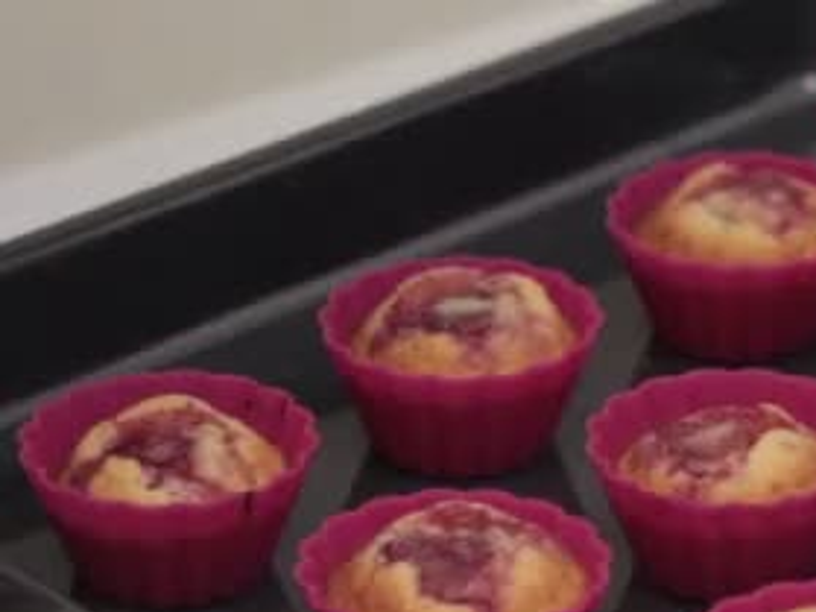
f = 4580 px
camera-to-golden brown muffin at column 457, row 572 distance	112.8 cm
